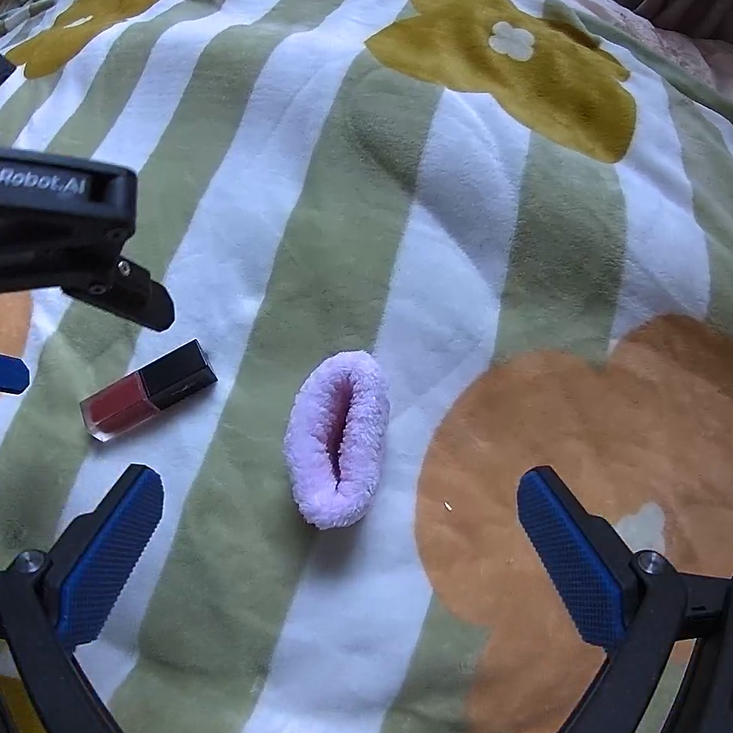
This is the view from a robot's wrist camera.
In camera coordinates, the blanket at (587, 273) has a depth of 21.6cm.
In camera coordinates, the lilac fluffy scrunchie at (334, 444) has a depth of 18.5cm.
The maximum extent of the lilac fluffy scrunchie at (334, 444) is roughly 7.7cm.
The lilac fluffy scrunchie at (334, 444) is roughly 4.2cm across.
